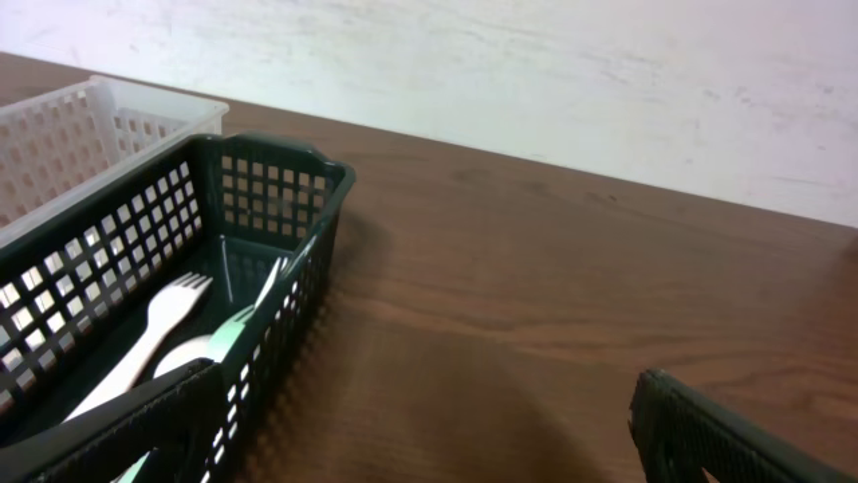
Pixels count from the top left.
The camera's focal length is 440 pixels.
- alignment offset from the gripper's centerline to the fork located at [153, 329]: 0.168 m to the left, 0.090 m down.
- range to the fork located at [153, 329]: 0.266 m.
